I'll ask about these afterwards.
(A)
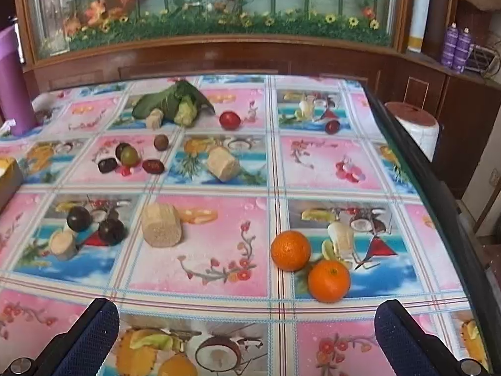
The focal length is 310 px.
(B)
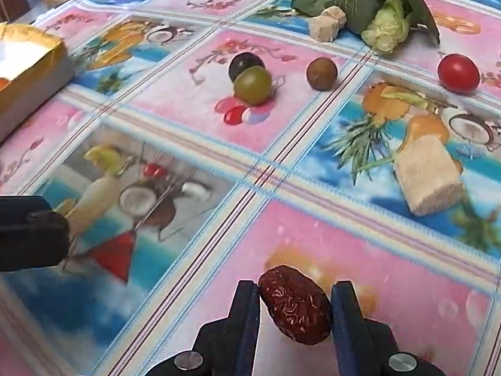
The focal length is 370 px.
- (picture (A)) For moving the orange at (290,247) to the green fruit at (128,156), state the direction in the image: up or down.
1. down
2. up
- 2
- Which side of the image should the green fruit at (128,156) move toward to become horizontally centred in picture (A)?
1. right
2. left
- 1
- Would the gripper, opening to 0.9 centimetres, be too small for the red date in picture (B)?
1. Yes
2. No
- 1
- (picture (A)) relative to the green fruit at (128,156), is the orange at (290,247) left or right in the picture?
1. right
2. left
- 1
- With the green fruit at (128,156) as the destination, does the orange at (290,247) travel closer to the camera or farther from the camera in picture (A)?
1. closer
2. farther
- 2
